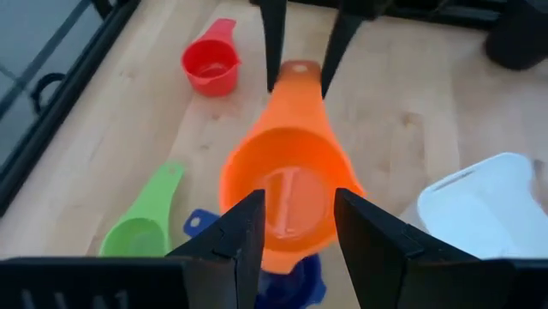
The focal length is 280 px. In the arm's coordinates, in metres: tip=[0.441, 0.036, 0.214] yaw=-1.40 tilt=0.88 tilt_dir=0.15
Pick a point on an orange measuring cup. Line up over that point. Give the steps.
Orange measuring cup: at (288, 160)
Spot straight below the gripper: (290, 246)
Gap right in the picture ≈ -0.001 m
Gap up in the picture ≈ 0.058 m
Picture right, in the arm's axes = (cos(yaw), sin(yaw)) = (cos(-1.40), sin(-1.40)) = (0.170, -0.985)
Picture up, in the arm's axes = (-sin(yaw), cos(yaw)) = (0.985, 0.170)
Move = gap right · picture right + gap up · picture up = -0.001 · (0.170, -0.985) + 0.058 · (0.985, 0.170) = (0.057, 0.011) m
Target = tip + move = (0.441, 0.036) + (0.057, 0.011) = (0.498, 0.047) m
Length of the move = √(0.057² + 0.011²) = 0.058 m
Lined up already (within 0.02 m)? 0.058 ≥ 0.02, so no
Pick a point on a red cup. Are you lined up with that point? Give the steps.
Red cup: at (210, 60)
Spot straight below the gripper: (290, 246)
Gap right in the picture ≈ -0.102 m
Gap up in the picture ≈ 0.283 m
Picture right, in the arm's axes = (cos(yaw), sin(yaw)) = (cos(-1.40), sin(-1.40)) = (0.170, -0.985)
Picture up, in the arm's axes = (-sin(yaw), cos(yaw)) = (0.985, 0.170)
Move = gap right · picture right + gap up · picture up = -0.102 · (0.170, -0.985) + 0.283 · (0.985, 0.170) = (0.261, 0.149) m
Target = tip + move = (0.441, 0.036) + (0.261, 0.149) = (0.702, 0.185) m
Length of the move = √(0.261² + 0.149²) = 0.301 m
Lined up (within 0.02 m)? 0.301 ≥ 0.02, so no
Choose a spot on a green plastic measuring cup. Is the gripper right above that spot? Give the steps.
Green plastic measuring cup: at (138, 236)
Spot straight below the gripper: (290, 246)
Gap right in the picture ≈ -0.156 m
Gap up in the picture ≈ 0.038 m
Picture right, in the arm's axes = (cos(yaw), sin(yaw)) = (cos(-1.40), sin(-1.40)) = (0.170, -0.985)
Picture up, in the arm's axes = (-sin(yaw), cos(yaw)) = (0.985, 0.170)
Move = gap right · picture right + gap up · picture up = -0.156 · (0.170, -0.985) + 0.038 · (0.985, 0.170) = (0.011, 0.160) m
Target = tip + move = (0.441, 0.036) + (0.011, 0.160) = (0.452, 0.196) m
Length of the move = √(0.011² + 0.160²) = 0.160 m
Lined up (within 0.02 m)? 0.160 ≥ 0.02, so no
